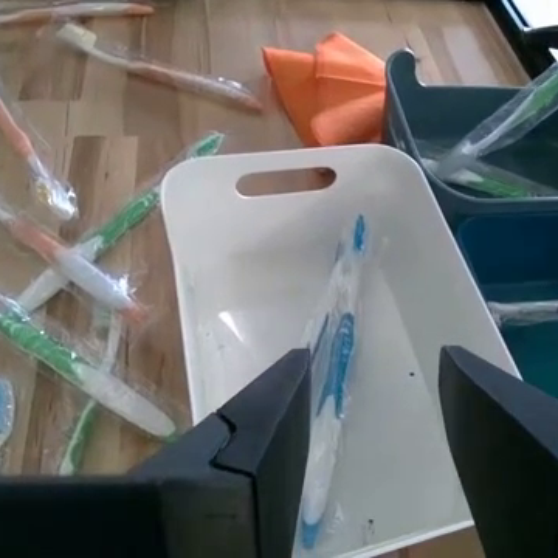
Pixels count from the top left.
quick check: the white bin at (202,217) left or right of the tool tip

left

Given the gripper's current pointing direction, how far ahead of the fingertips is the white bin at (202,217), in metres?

0.177

